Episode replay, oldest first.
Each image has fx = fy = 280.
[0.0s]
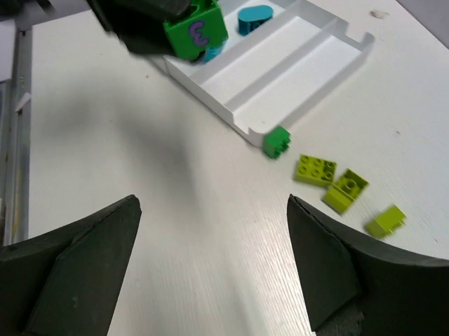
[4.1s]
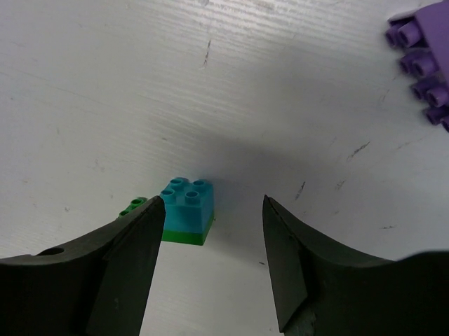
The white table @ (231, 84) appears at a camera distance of 16.3 cm.
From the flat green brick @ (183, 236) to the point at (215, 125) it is 7.4 cm.
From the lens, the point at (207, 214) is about 18.4 cm away.
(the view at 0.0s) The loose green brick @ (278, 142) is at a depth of 36.0 cm.
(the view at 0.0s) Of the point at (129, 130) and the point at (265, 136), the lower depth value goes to the point at (265, 136).
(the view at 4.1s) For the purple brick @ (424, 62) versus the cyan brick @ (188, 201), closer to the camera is the purple brick.
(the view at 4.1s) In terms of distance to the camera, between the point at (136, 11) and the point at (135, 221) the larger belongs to the point at (136, 11).
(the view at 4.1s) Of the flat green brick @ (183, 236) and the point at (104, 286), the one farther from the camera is the flat green brick @ (183, 236).
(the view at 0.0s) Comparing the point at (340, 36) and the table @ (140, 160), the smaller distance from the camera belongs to the table @ (140, 160).
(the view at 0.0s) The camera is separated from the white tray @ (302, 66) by 45.5 cm.
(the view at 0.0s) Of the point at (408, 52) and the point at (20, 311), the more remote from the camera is the point at (408, 52).
